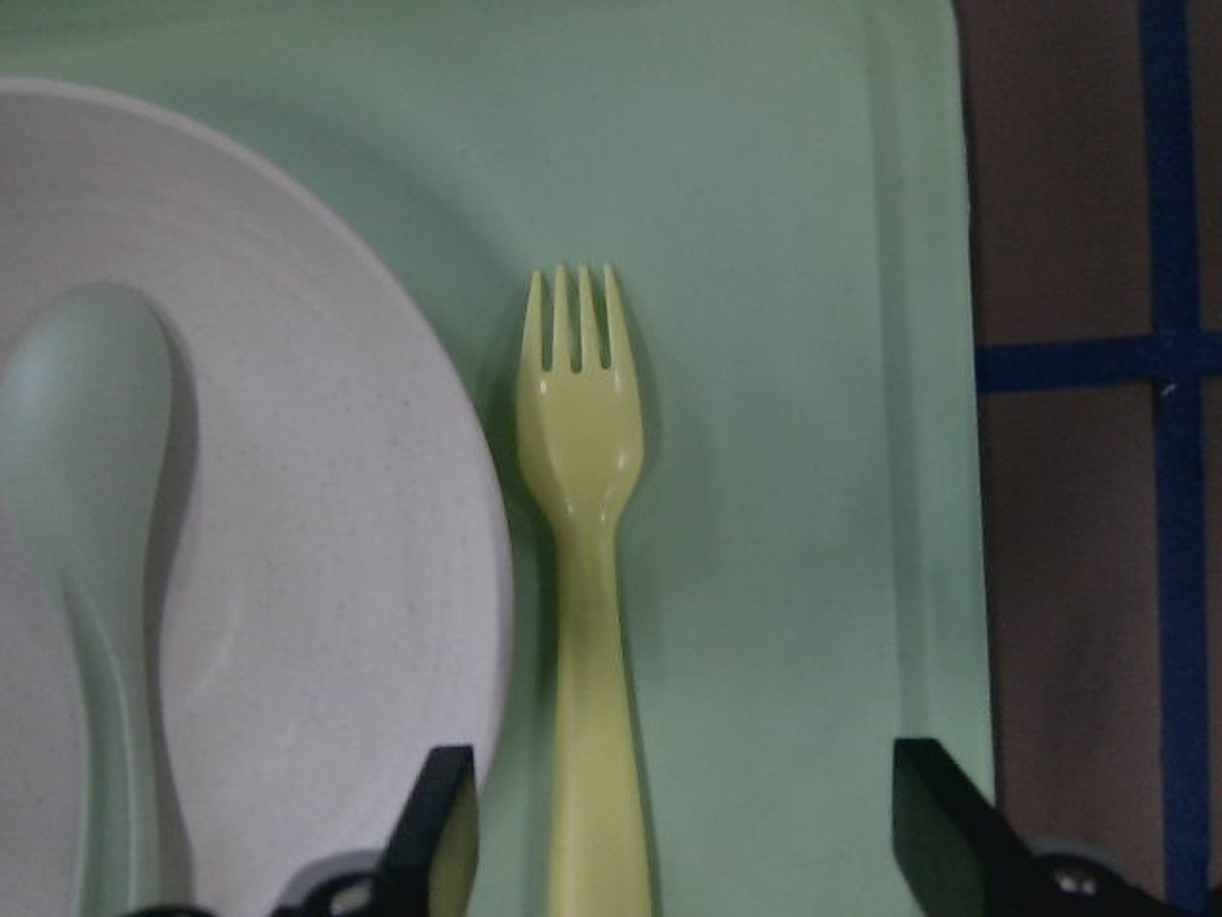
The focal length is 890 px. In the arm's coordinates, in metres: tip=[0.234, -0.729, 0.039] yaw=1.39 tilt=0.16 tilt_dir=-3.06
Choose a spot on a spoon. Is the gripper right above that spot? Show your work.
Spoon: pixel (86, 386)
Going straight down, the gripper lands at: (677, 734)
Offset right in the image ≈ -0.125 m
Offset up in the image ≈ 0.078 m
Image right, in the arm's axes = (cos(yaw), sin(yaw)) = (cos(1.39), sin(1.39)) = (0.180, 0.984)
Image up, in the arm's axes = (-sin(yaw), cos(yaw)) = (-0.984, 0.180)
Move = offset right · image right + offset up · image up = -0.125 · (0.180, 0.984) + 0.078 · (-0.984, 0.180) = (-0.099, -0.109) m
New position = tip + move = (0.234, -0.729) + (-0.099, -0.109) = (0.135, -0.838) m
Distance to move = √((-0.099)² + (-0.109)²) = 0.147 m
Lined up (within 0.02 m)? 0.147 ≥ 0.02, so no
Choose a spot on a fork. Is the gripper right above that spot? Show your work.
Fork: pixel (579, 402)
Going straight down, the gripper lands at: (677, 734)
Offset right in the image ≈ -0.018 m
Offset up in the image ≈ 0.072 m
Image right, in the arm's axes = (cos(yaw), sin(yaw)) = (cos(1.39), sin(1.39)) = (0.180, 0.984)
Image up, in the arm's axes = (-sin(yaw), cos(yaw)) = (-0.984, 0.180)
Move = offset right · image right + offset up · image up = -0.018 · (0.180, 0.984) + 0.072 · (-0.984, 0.180) = (-0.074, -0.005) m
New position = tip + move = (0.234, -0.729) + (-0.074, -0.005) = (0.160, -0.734) m
Distance to move = √((-0.074)² + (-0.005)²) = 0.074 m
Lined up (within 0.02 m)? 0.074 ≥ 0.02, so no
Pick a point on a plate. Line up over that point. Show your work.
Plate: pixel (329, 581)
Going straight down, the gripper lands at: (677, 734)
Offset right in the image ≈ -0.074 m
Offset up in the image ≈ 0.034 m
Image right, in the arm's axes = (cos(yaw), sin(yaw)) = (cos(1.39), sin(1.39)) = (0.180, 0.984)
Image up, in the arm's axes = (-sin(yaw), cos(yaw)) = (-0.984, 0.180)
Move = offset right · image right + offset up · image up = -0.074 · (0.180, 0.984) + 0.034 · (-0.984, 0.180) = (-0.047, -0.067) m
New position = tip + move = (0.234, -0.729) + (-0.047, -0.067) = (0.187, -0.796) m
Distance to move = √((-0.047)² + (-0.067)²) = 0.082 m
Lined up before moving (within 0.02 m)? 0.082 ≥ 0.02, so no
